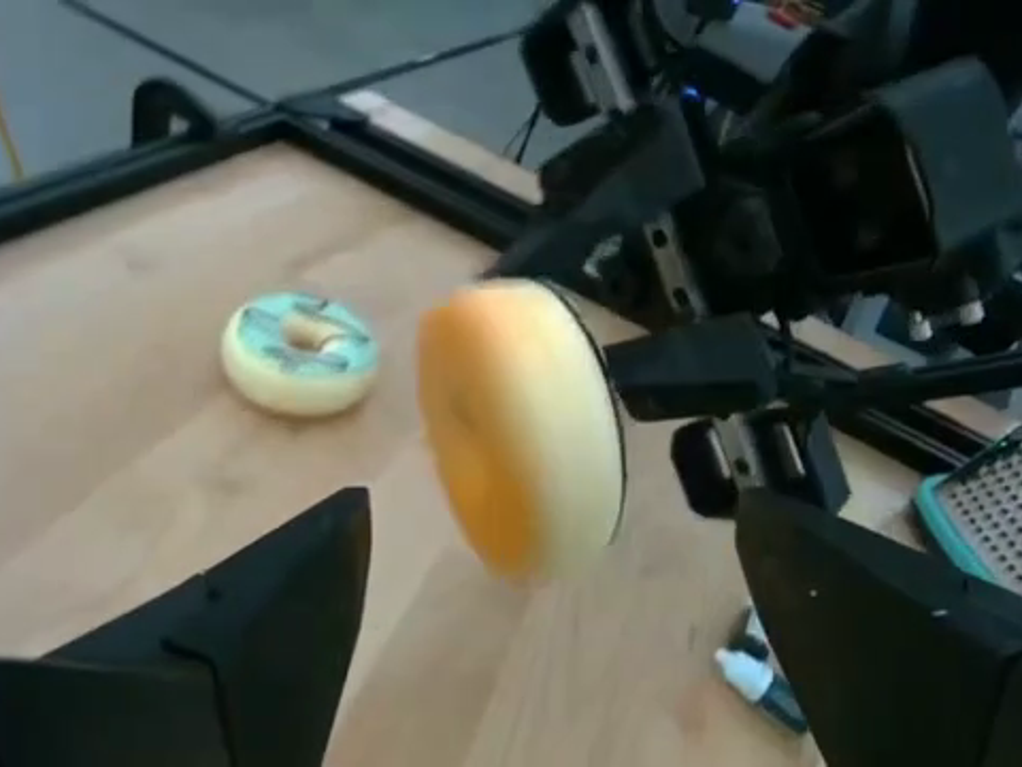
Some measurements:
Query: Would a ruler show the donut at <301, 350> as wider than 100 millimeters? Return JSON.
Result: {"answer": false}
